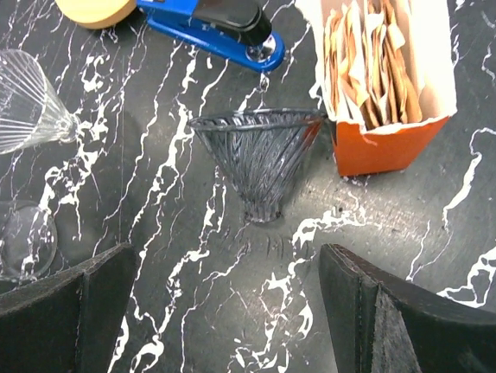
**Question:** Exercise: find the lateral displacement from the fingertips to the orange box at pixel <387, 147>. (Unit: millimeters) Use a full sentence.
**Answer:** Relative to the jaws, the side-to-side position of the orange box at pixel <387, 147> is 91mm right.

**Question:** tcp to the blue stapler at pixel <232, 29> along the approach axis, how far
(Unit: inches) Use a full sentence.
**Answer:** The approach depth from the fingertips to the blue stapler at pixel <232, 29> is about 7.9in.

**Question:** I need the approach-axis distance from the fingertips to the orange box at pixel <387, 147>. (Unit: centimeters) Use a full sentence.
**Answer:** For the fingertips to be even with the orange box at pixel <387, 147>, the arm must advance 6.8cm.

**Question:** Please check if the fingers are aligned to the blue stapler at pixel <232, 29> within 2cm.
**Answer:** Yes

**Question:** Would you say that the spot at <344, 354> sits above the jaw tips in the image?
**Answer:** No.

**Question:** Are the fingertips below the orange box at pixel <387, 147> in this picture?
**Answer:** Yes.

